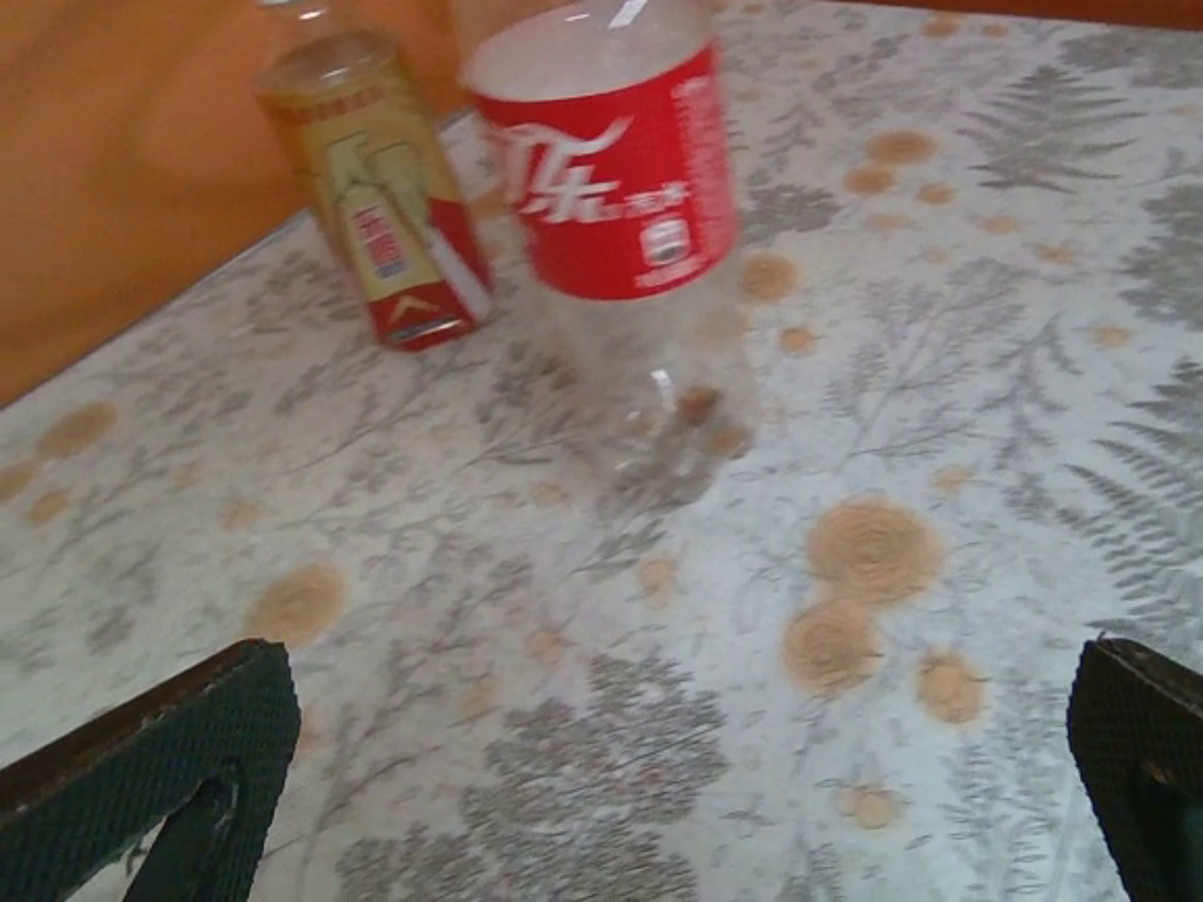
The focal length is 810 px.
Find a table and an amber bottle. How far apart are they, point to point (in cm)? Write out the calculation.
Table: pixel (1081, 321), depth ≈ 35.5 cm
Amber bottle: pixel (375, 196), depth ≈ 36.0 cm
Gap in the image plane ≈ 31.7 cm
Depth gap = 36.0 - 35.5 = 0.5 cm
Distance = sqrt(gap in the image plane^2 + depth gap^2) = sqrt(31.7^2 + 0.5^2) = 31.7 cm
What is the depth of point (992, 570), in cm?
27.7
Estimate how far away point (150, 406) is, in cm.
42.2
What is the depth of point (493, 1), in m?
0.219
